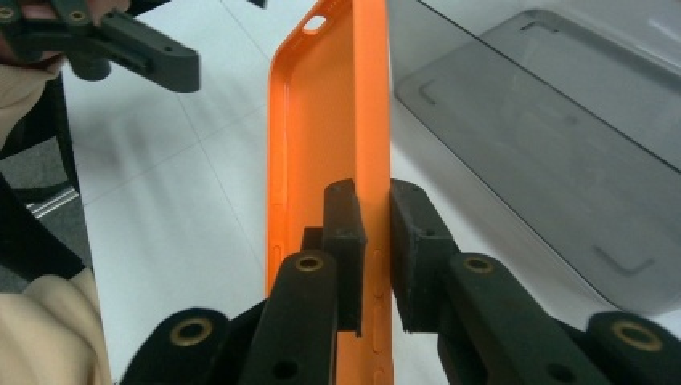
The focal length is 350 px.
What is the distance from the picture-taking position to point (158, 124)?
321 millimetres

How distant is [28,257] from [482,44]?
605 millimetres

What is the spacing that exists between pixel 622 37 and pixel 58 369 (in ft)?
1.765

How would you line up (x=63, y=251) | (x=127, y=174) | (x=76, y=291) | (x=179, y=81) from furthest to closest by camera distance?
(x=63, y=251)
(x=76, y=291)
(x=127, y=174)
(x=179, y=81)

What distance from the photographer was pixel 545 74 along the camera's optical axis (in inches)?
10.58

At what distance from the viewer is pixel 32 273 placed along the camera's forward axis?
49.0 centimetres

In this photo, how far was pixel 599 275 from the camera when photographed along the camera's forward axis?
0.623 feet

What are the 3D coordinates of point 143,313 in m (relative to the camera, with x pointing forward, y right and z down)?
(0.229, -0.129, 0.081)

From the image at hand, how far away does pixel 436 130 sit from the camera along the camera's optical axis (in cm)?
25.9

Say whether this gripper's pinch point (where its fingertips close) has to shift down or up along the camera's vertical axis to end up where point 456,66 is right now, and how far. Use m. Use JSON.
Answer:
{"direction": "up", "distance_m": 0.074}

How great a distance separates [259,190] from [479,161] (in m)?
0.160

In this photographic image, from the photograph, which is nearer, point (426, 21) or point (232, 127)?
point (426, 21)

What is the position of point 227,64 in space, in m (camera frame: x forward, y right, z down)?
(0.349, -0.113, -0.127)

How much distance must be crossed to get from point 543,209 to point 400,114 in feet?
0.401

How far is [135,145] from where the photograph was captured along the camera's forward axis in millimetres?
312

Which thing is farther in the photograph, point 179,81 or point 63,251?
point 63,251

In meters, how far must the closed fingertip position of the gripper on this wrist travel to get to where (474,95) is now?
0.117

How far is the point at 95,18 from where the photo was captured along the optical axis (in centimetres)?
14.8

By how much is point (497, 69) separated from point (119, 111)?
0.341 metres

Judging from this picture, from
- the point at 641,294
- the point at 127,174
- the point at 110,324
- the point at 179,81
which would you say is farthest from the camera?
the point at 127,174

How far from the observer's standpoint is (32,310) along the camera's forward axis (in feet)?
1.083

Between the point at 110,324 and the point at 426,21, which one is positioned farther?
the point at 110,324

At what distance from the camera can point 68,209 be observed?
1174 millimetres

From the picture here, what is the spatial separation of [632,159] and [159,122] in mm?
339

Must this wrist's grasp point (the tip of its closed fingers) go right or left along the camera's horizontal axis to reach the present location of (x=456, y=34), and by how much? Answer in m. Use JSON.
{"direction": "right", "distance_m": 0.049}

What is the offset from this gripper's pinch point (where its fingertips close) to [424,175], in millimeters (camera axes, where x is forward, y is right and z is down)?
(133, 51, -18)

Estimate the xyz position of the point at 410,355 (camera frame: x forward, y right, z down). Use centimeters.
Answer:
(19.0, 3.9, 9.0)
